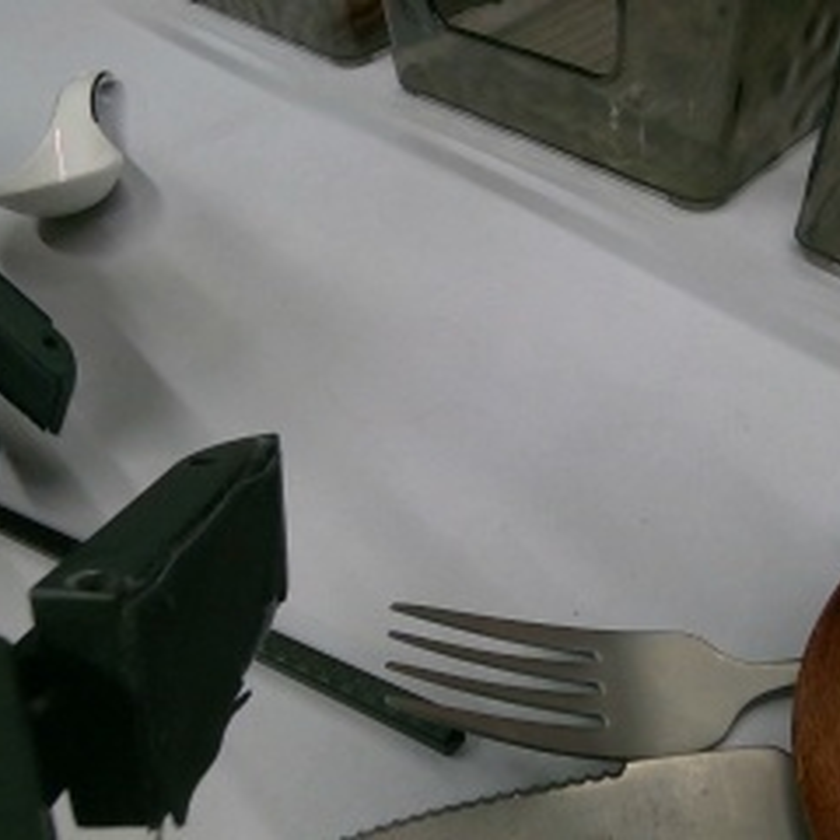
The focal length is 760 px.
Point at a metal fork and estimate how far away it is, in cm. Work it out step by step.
Location: (656, 694)
Opposite edges: (583, 753), (595, 631)
Size in pixels = √((595 - 583)² + (753 - 631)²) = 123 px
Real size ≈ 2.2 cm
Depth = focal length × real size / size in pixels = 760 × 2.2 / 123 = 13.6 cm
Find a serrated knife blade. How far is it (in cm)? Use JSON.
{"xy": [708, 796], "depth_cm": 12.3}
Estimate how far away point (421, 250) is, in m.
0.230
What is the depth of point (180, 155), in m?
0.285
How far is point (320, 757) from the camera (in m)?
0.134
